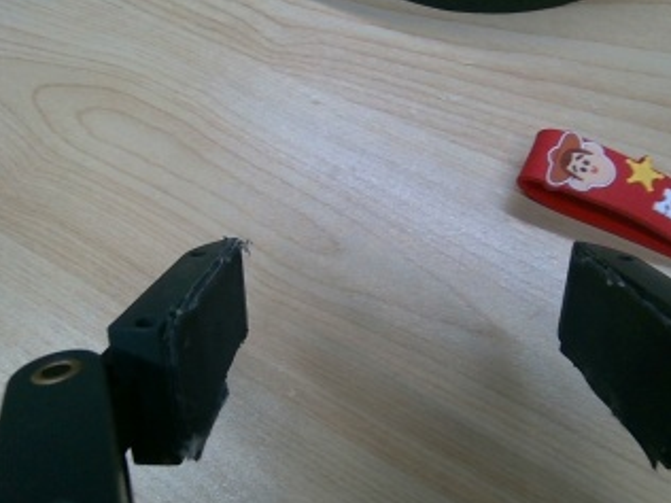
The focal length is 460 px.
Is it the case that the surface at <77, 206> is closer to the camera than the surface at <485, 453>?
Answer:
no
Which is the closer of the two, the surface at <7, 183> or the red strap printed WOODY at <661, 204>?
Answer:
the red strap printed WOODY at <661, 204>
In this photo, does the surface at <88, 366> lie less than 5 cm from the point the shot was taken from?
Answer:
no
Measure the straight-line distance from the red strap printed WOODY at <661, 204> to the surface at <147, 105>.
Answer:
approx. 15.9 cm
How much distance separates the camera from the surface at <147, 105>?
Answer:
approx. 16.0 cm
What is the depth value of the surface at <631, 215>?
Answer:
approx. 11.3 cm
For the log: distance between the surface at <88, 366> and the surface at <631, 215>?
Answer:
approx. 12.2 cm
